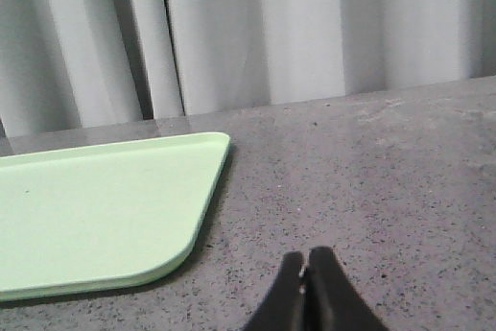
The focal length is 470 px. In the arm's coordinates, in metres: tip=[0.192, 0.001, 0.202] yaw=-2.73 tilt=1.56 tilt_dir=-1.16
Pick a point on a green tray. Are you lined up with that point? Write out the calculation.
Green tray: at (106, 216)
Going straight down, the gripper lands: below the picture
Offset right in the picture ≈ -0.185 m
Offset up in the picture ≈ 0.249 m
Picture right, in the arm's axes = (cos(yaw), sin(yaw)) = (cos(-2.73), sin(-2.73)) = (-0.916, -0.400)
Picture up, in the arm's axes = (-sin(yaw), cos(yaw)) = (0.400, -0.916)
Move = offset right * picture right + offset up * picture up = -0.185 * (-0.916, -0.400) + 0.249 * (0.400, -0.916) = (0.269, -0.154) m
New position = tip + move = (0.192, 0.001) + (0.269, -0.154) = (0.461, -0.153) m
Length of the move = sqrt(0.269^2 + (-0.154)^2) = 0.310 m
Lined up (within 0.02 m)? 0.310 >= 0.02, so no
